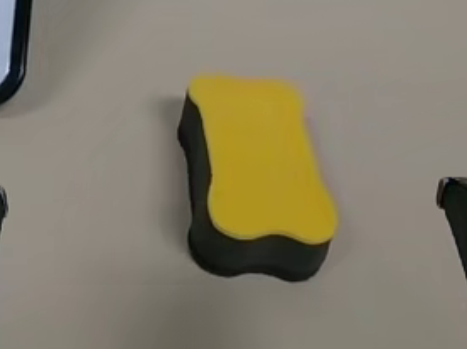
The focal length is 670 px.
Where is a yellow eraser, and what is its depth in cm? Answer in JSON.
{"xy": [265, 218], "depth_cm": 17.5}
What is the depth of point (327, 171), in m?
0.217
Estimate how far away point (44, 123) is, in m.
0.211
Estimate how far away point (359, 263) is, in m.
0.191
